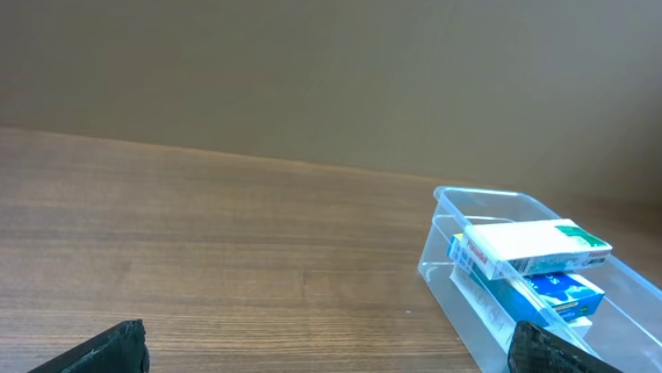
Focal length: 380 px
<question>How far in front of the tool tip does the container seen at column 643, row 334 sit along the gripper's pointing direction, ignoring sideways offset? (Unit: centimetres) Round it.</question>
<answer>About 16 cm along the axis.</answer>
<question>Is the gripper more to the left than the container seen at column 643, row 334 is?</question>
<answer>yes</answer>
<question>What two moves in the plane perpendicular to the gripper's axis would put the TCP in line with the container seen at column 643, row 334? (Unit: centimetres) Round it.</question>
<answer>Shift 26 cm to the right and 15 cm down.</answer>
